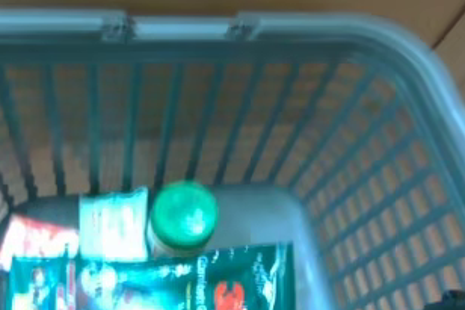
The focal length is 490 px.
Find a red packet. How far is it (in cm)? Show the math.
Location: (36, 239)
Opposite edges: (2, 242), (77, 242)
Size in pixels = 77 − 2 = 75 px
Physical size ≈ 7.4 cm
Depth = focal length × physical size / size in pixels = 490 × 7.4 / 75 = 48.3 cm
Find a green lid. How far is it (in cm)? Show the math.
Location: (183, 217)
Opposite edges: (172, 247), (196, 183)
Size in pixels = √((196 − 172)² + (247 − 183)²) = 68 px
Physical size ≈ 6.8 cm
Depth = focal length × physical size / size in pixels = 490 × 6.8 / 68 = 49.0 cm
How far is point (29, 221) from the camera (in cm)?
50.8
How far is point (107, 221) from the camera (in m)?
0.520
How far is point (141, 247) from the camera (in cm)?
51.3
